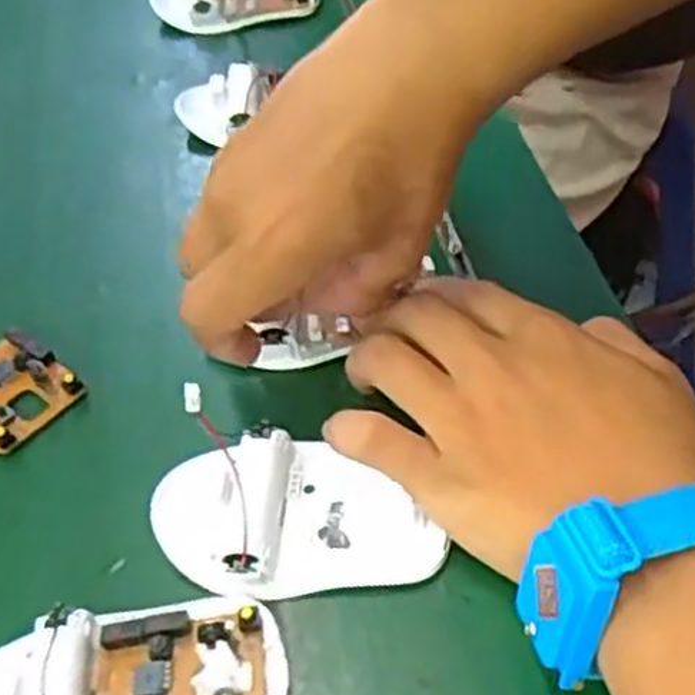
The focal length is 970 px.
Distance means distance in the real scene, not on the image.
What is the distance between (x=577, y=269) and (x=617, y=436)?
0.454ft

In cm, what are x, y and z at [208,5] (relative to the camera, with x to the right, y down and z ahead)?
(-8.1, -19.8, 55.3)

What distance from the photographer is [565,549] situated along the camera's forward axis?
250mm

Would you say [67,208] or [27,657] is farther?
[67,208]

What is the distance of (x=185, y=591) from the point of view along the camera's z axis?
1.042 feet

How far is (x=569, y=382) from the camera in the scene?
291 millimetres

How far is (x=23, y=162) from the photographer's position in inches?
20.71

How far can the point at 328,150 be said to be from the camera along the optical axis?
29.6cm

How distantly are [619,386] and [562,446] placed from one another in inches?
1.18

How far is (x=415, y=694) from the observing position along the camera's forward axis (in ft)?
0.95

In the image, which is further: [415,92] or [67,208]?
[67,208]

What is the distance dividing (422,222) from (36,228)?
0.814ft

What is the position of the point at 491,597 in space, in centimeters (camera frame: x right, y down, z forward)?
(4.5, 7.8, 30.8)

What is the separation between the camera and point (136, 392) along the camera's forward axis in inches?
14.87

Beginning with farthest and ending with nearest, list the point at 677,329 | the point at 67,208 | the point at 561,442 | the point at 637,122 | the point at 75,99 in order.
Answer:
the point at 677,329 > the point at 637,122 > the point at 75,99 > the point at 67,208 > the point at 561,442

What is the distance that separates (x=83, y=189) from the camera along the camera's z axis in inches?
19.22

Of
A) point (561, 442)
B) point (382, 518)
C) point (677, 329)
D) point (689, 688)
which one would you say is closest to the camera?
point (689, 688)

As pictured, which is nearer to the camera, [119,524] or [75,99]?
[119,524]

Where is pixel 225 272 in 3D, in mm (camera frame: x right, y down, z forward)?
(-38, -23, 301)

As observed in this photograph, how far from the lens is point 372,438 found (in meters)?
0.31

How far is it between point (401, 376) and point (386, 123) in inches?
3.21

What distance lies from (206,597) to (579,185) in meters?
0.61

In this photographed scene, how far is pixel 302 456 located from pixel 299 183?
0.10 metres
